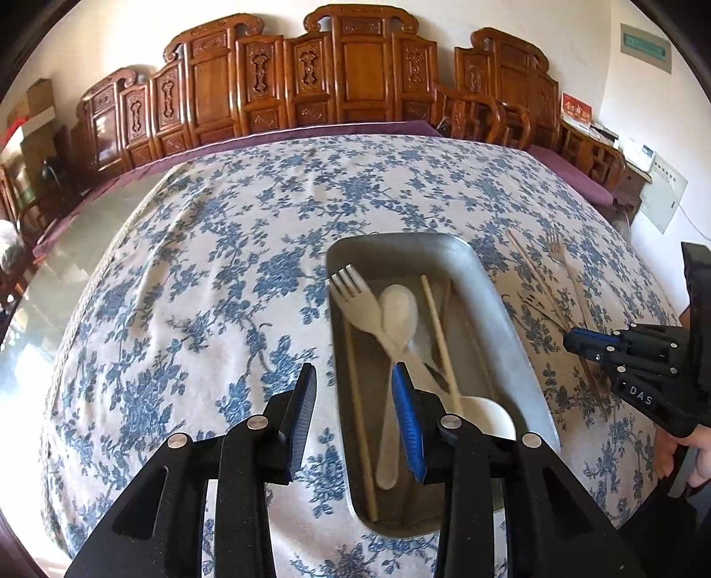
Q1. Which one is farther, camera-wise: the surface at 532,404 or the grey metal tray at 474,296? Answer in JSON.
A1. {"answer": "grey metal tray at 474,296"}

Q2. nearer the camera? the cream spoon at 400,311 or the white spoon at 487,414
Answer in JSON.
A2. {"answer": "white spoon"}

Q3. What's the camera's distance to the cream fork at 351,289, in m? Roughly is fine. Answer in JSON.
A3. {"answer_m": 0.19}

